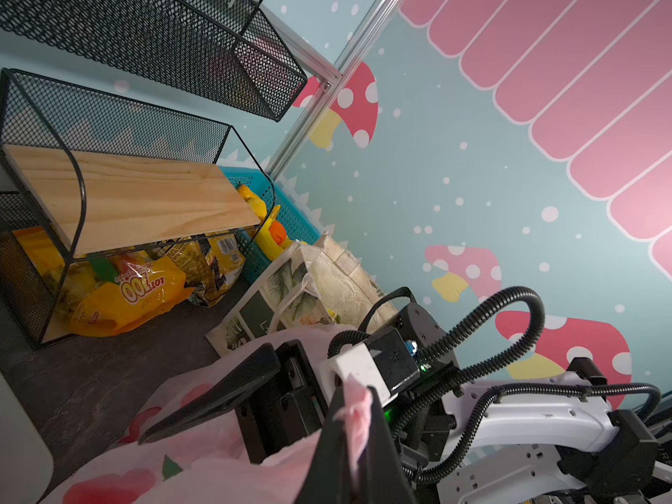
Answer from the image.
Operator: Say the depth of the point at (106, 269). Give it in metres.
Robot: 0.396 metres
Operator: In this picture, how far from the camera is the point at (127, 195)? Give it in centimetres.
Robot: 39.4 centimetres
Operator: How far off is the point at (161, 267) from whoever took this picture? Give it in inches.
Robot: 17.8 inches
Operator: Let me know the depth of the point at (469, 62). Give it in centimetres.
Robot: 59.7 centimetres
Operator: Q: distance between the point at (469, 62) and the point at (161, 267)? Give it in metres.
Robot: 0.716 metres
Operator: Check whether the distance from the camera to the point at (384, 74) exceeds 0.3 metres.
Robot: yes
